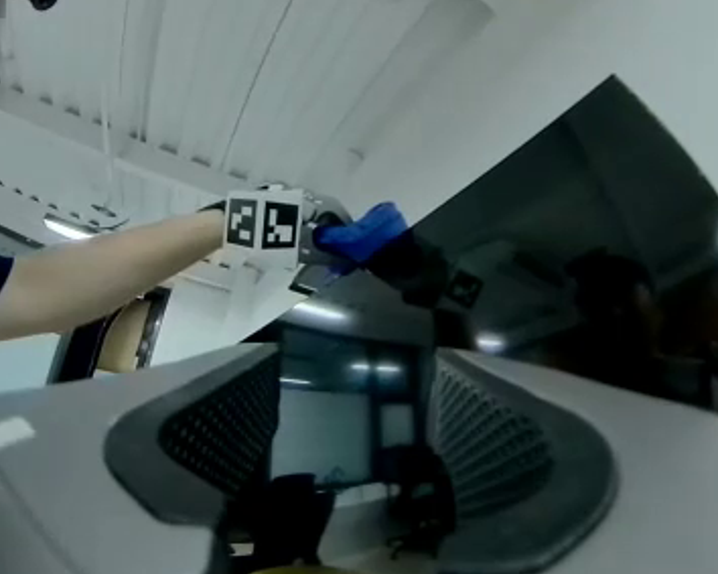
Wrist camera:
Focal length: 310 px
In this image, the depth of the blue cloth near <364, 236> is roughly 17.0 inches.
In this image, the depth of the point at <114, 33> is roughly 36.8 inches.
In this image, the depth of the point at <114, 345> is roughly 117.7 inches.
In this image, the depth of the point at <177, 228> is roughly 13.2 inches.
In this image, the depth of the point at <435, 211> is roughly 14.0 inches.
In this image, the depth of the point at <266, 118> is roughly 59.4 inches.
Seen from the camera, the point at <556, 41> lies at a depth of 24.3 inches.
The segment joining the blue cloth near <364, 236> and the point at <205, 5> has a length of 54.8 inches.
